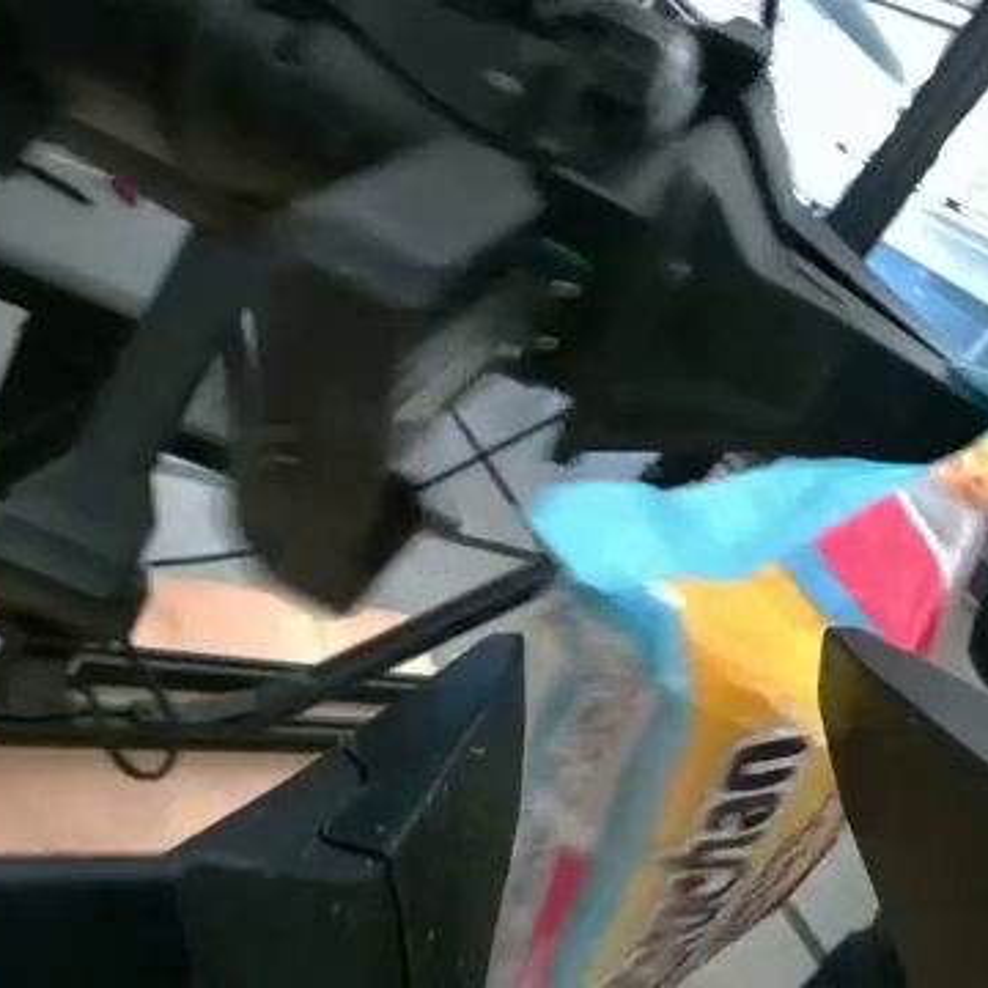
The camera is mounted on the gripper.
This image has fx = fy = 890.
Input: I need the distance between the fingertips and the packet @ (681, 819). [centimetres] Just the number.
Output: 3.0
